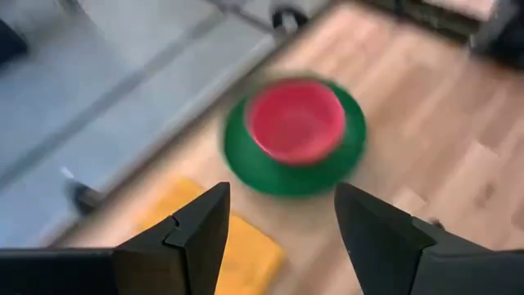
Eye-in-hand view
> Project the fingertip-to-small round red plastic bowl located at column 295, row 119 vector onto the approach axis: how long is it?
Roughly 364 millimeters.
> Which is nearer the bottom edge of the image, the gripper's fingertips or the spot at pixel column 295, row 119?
The gripper's fingertips.
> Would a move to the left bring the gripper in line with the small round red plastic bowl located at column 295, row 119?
No.
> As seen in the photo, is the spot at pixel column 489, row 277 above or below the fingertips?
Below.
